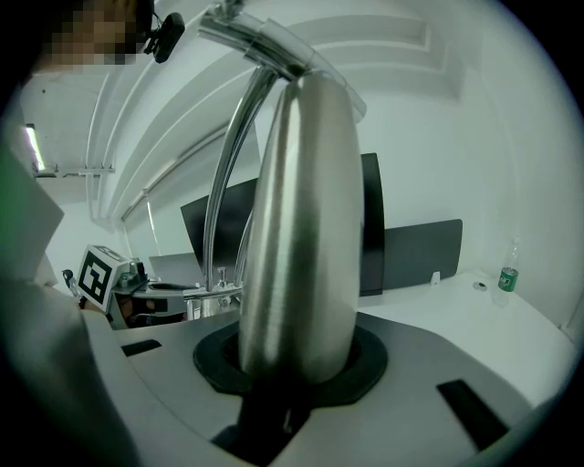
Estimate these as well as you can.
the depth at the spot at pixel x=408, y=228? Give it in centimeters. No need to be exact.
38 cm

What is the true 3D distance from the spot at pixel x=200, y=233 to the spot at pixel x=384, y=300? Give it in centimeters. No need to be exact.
68 cm

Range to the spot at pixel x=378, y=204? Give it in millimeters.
275 mm

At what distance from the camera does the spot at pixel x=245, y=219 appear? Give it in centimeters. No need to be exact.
36 cm

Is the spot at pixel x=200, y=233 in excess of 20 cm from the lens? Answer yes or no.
yes

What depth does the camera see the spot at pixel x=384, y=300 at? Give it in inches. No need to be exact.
16 in

